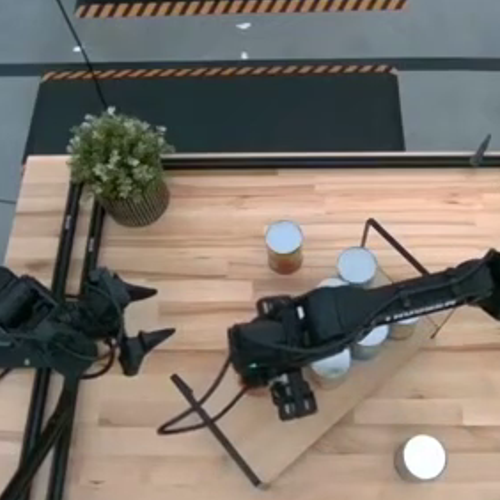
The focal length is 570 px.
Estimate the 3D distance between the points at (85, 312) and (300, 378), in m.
0.331
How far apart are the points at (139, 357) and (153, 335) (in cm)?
5.8
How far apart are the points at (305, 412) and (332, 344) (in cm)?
18.0
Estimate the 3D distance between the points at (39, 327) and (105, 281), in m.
0.108
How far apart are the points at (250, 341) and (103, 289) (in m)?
0.272
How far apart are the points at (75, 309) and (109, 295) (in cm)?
6.7
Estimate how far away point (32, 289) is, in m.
0.771
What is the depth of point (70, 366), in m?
0.745
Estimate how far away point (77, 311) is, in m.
0.831
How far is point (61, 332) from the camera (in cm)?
74.2
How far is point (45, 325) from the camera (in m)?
0.754
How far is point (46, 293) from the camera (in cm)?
78.3
